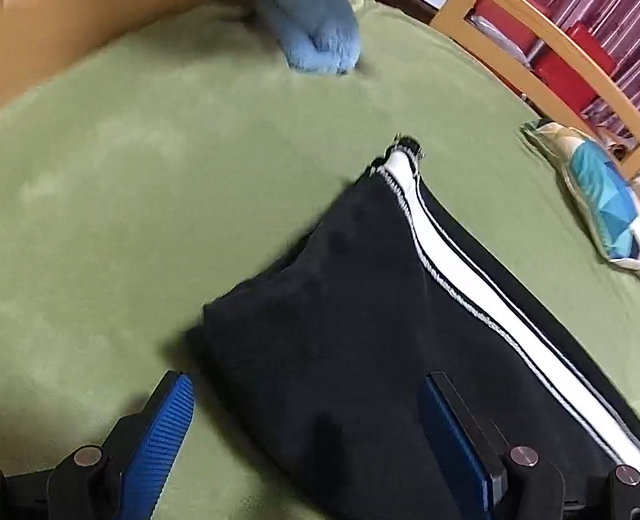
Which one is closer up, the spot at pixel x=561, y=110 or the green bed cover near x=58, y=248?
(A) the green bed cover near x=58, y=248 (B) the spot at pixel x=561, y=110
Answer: (A)
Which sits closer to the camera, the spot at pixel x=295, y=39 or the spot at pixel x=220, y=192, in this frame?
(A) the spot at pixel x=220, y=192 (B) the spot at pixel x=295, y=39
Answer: (A)
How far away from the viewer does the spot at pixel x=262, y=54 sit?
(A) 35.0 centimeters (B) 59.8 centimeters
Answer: (A)
